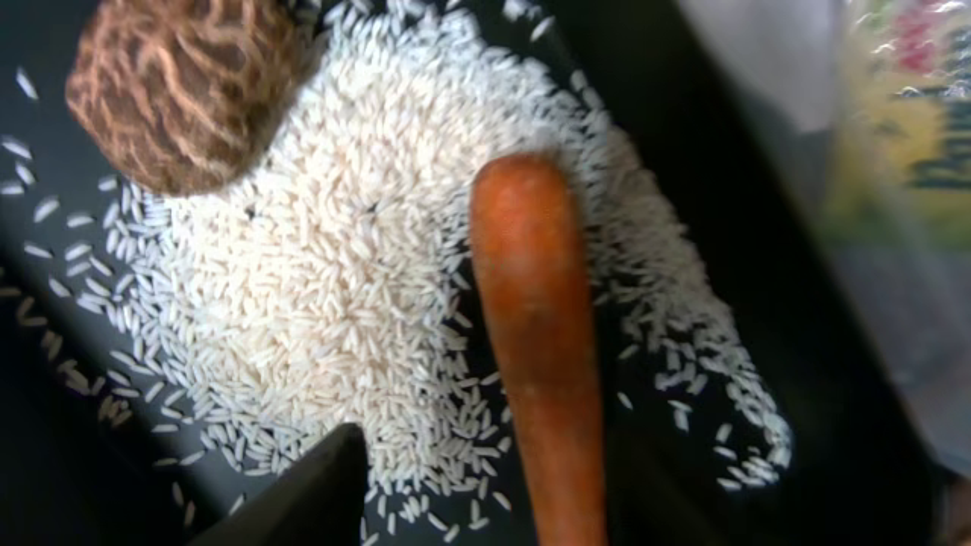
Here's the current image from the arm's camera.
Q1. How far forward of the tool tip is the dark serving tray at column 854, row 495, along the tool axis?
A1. 3 centimetres

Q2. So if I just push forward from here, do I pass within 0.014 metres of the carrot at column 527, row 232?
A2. No

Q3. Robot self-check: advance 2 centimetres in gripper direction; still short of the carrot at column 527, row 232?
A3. Yes

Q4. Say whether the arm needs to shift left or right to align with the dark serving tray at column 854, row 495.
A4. Right

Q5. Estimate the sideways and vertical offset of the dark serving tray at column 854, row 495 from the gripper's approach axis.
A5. Right by 11 centimetres, then down by 5 centimetres

